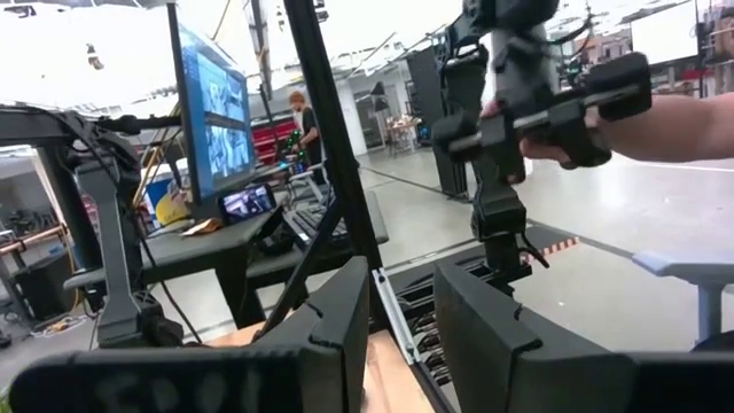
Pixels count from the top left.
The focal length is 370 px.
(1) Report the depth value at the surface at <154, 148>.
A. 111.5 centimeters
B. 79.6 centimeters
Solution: A
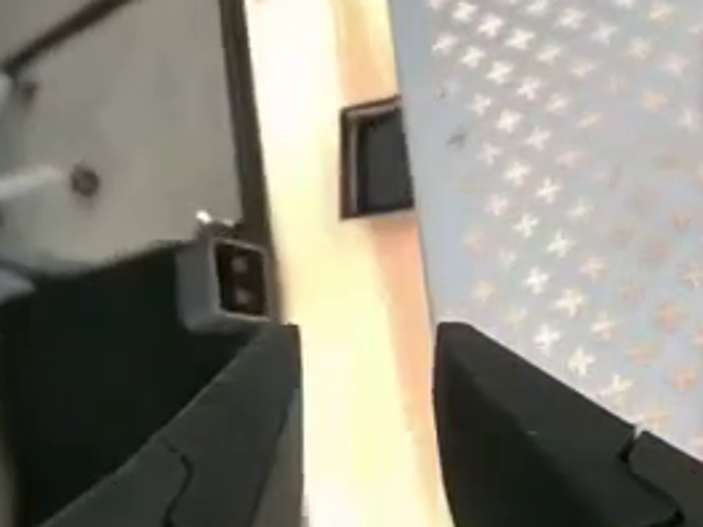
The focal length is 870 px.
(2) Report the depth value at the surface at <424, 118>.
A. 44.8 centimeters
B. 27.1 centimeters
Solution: B
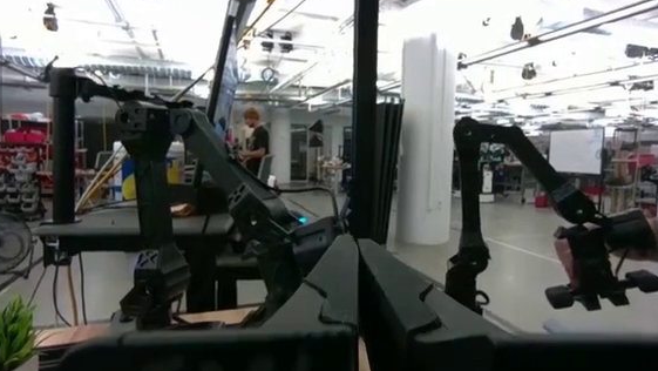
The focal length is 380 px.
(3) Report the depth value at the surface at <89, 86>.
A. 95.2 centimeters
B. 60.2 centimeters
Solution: A
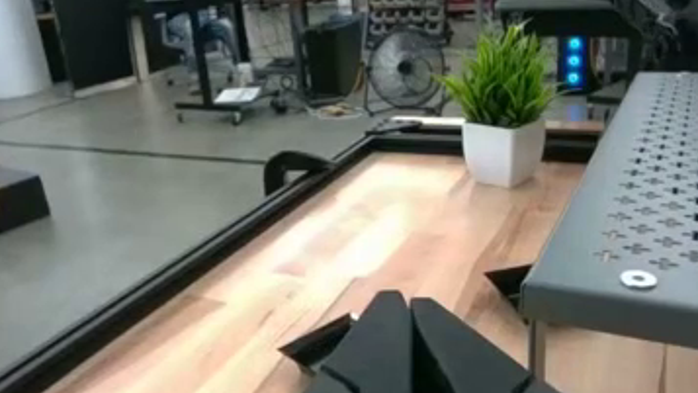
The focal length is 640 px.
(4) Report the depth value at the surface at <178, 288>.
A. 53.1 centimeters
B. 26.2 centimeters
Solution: A
